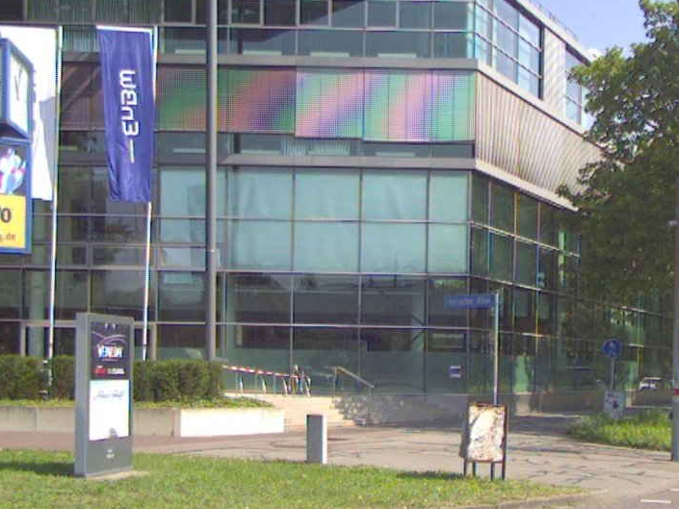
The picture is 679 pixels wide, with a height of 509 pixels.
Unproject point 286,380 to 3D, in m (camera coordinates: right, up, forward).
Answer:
(-2.04, -4.64, 36.05)

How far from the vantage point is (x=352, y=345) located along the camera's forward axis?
36.5 m

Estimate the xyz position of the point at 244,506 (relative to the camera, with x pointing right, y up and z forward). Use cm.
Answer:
(-114, -290, 1108)

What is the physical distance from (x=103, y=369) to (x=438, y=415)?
19984 millimetres

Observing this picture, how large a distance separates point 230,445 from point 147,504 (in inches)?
324

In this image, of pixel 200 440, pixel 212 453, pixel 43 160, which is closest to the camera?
pixel 212 453

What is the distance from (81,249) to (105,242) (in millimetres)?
8083

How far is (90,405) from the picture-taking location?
14.1m

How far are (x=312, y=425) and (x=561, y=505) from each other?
4.91m

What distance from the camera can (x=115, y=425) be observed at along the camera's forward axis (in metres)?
14.8

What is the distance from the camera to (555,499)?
13.9m

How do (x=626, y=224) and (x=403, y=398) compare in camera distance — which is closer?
(x=626, y=224)

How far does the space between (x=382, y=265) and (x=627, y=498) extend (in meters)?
23.0

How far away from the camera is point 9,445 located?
1803 cm

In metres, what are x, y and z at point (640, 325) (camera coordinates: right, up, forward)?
(24.92, -5.77, 79.82)

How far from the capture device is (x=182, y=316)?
1423 inches

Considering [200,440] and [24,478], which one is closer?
[24,478]

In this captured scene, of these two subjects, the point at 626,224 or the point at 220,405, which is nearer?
the point at 220,405

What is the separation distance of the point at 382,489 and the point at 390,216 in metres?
24.6

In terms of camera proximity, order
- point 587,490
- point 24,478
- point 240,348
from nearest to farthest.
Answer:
point 24,478 < point 587,490 < point 240,348

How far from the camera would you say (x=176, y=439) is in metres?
19.9

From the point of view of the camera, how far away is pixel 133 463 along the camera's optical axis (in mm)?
15122

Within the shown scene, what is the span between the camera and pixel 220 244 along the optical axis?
1441 inches
